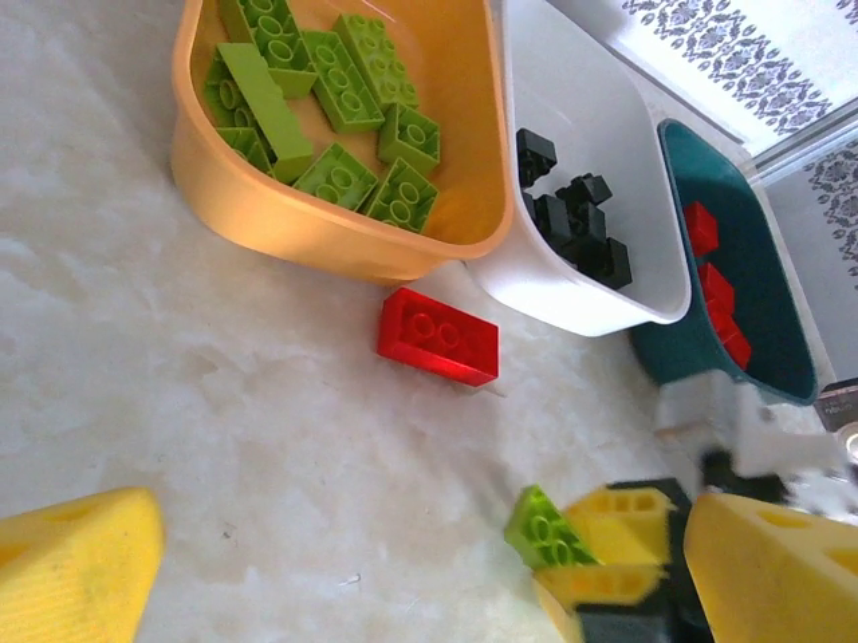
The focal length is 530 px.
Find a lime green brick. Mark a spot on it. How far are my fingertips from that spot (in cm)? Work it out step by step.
Where the fingertips would meet: pixel (424, 518), depth: about 9.4 cm
Lime green brick: pixel (540, 535), depth: about 25.9 cm
Forward = object depth - fingertip depth = 25.9 - 9.4 = 16.5 cm
Right of the fingertips: about 5.9 cm
Down from the fingertips: about 6.9 cm
Distance = sqrt(forward^2 + right^2 + down^2) = sqrt(16.5^2 + 5.9^2 + 6.9^2) = 18.8 cm
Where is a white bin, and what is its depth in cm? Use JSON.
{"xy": [570, 93], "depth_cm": 44.3}
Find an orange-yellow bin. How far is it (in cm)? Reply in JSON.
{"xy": [443, 36], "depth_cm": 35.4}
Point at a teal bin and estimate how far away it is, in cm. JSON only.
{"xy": [684, 348], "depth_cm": 36.5}
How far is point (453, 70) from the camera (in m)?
0.338
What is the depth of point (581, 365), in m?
0.361
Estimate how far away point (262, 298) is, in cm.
24.4
